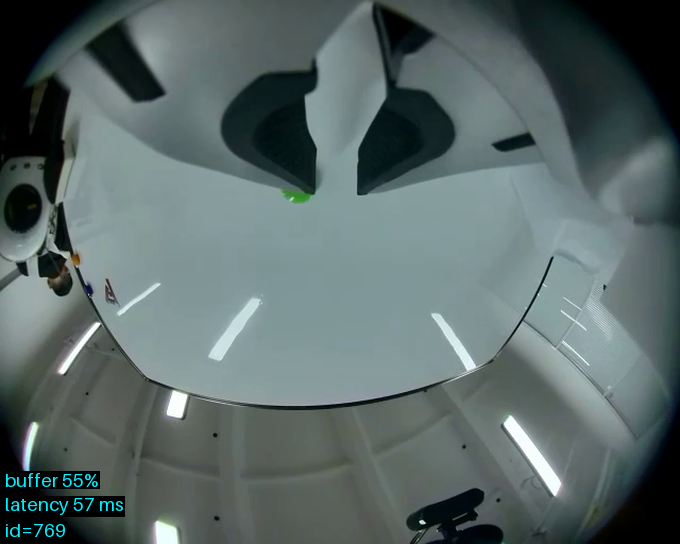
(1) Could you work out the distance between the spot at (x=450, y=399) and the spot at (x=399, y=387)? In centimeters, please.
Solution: Approx. 274 cm.
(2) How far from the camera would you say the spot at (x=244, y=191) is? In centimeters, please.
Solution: Approx. 16 cm.
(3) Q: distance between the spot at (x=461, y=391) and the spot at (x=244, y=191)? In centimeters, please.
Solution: Approx. 340 cm.
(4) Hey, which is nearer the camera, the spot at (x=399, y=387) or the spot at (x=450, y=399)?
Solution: The spot at (x=399, y=387).
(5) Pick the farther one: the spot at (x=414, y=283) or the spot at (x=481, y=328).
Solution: The spot at (x=481, y=328).
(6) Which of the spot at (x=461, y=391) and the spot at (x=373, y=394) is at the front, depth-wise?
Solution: The spot at (x=373, y=394).
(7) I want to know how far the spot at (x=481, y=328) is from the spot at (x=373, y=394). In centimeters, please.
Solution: Approx. 32 cm.
